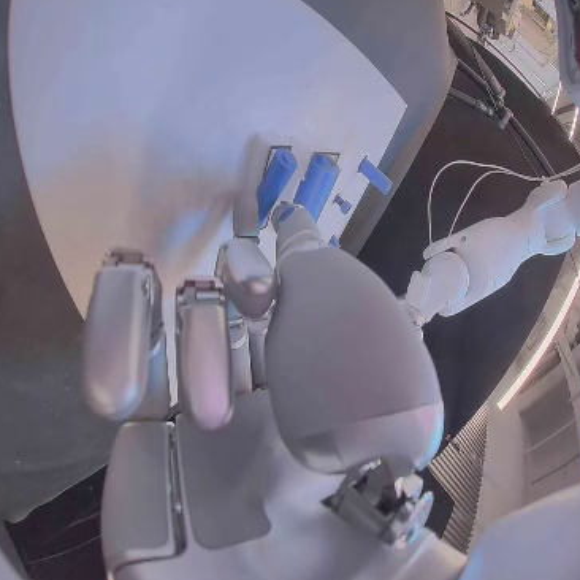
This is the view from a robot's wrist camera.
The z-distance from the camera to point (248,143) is 108mm.
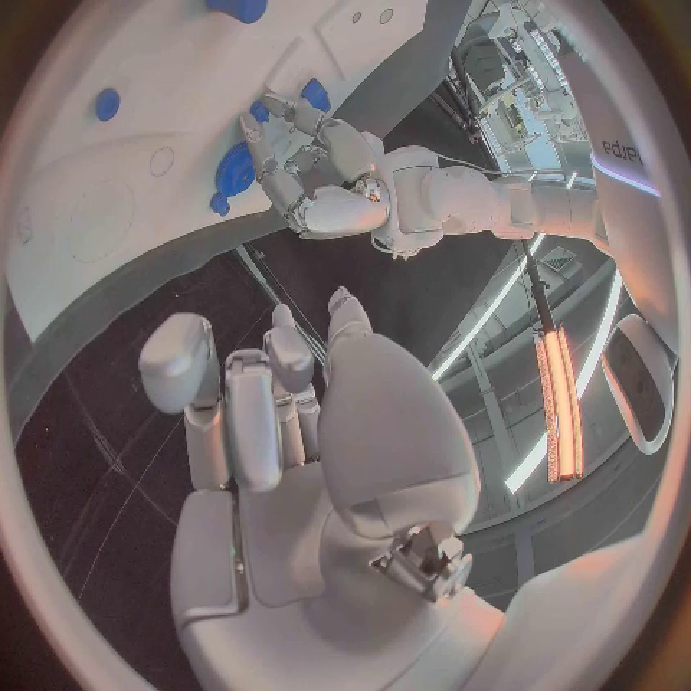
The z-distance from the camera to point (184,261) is 223mm.
